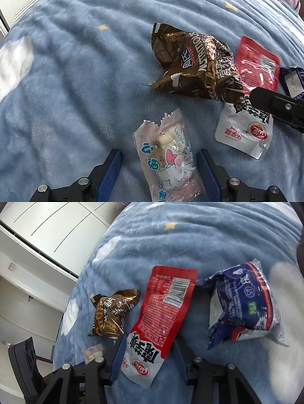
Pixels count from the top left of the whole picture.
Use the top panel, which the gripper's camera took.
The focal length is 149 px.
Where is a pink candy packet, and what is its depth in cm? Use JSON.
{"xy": [169, 168], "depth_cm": 9.1}
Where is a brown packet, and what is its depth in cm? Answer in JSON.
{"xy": [196, 64], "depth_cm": 10.4}
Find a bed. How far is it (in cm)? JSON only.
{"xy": [61, 71], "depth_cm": 12.6}
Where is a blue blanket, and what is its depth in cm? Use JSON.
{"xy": [61, 108], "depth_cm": 11.2}
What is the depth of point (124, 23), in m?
0.15
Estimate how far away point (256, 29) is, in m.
0.18
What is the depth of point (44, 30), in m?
0.15
